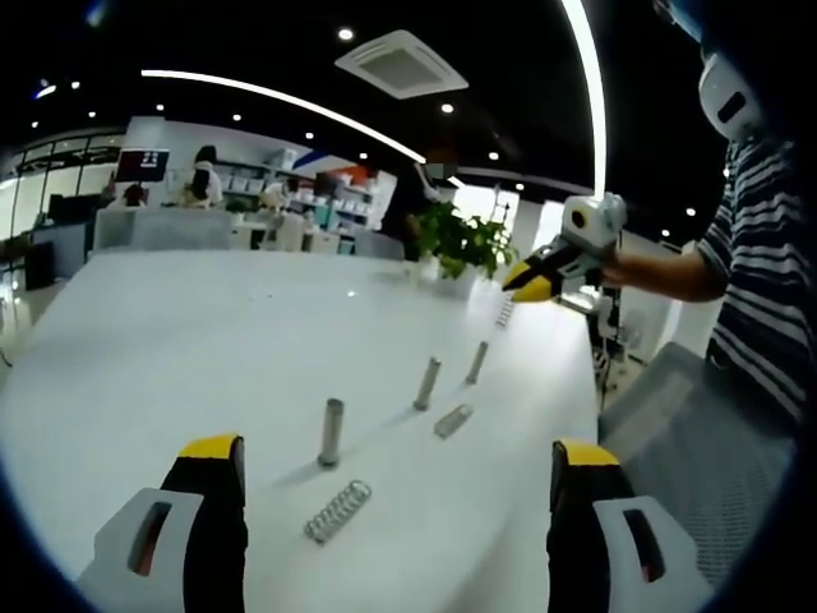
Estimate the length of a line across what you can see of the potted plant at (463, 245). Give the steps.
Physical span ≈ 32.5 cm
Opposite edges: (434, 206), (487, 278)
Span in pixels = √((487 - 434)² + (278 - 206)²) = 89 px
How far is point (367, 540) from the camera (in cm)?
12.1
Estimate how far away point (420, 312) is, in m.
0.64
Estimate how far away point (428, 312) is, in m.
0.66
